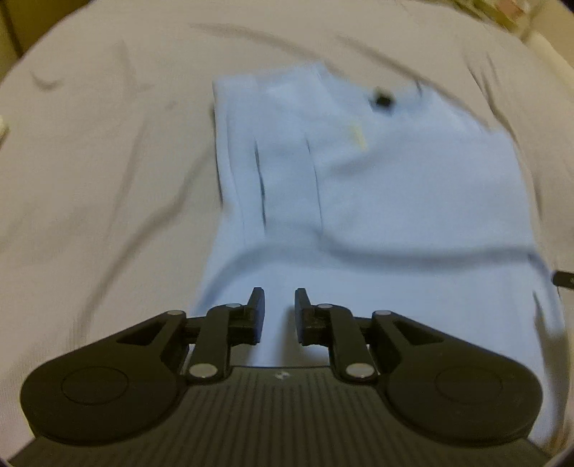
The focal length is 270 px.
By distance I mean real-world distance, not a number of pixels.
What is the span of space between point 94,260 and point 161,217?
3.05 inches

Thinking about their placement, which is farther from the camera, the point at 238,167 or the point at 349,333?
the point at 238,167

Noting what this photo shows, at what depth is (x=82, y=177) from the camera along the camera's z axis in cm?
22.8

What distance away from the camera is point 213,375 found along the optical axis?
0.192ft

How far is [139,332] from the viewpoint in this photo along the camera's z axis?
0.077m

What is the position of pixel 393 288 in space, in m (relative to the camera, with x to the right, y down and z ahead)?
(0.093, 0.049, 0.218)

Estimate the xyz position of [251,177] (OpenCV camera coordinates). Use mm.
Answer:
(-35, -52, 251)

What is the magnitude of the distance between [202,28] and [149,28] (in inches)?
5.49

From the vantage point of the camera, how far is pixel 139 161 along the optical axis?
244mm

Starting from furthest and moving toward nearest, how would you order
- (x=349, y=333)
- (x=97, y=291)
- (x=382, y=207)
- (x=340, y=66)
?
(x=340, y=66) > (x=382, y=207) > (x=97, y=291) > (x=349, y=333)

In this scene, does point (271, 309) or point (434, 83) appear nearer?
point (271, 309)

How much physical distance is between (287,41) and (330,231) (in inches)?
13.94

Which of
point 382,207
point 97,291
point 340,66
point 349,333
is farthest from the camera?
point 340,66

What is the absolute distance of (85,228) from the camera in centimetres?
20.6

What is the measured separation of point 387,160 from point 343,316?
0.780ft

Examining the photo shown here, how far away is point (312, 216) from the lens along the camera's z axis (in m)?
0.238

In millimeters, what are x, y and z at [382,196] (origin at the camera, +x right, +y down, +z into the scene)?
(97, -37, 259)

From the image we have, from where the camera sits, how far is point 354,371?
0.061 m

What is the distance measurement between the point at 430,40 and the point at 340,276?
2.279 ft

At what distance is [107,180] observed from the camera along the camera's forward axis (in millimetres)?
230

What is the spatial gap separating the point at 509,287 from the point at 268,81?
40.4 cm

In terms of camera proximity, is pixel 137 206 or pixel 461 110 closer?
pixel 137 206

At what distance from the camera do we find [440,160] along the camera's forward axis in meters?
0.299
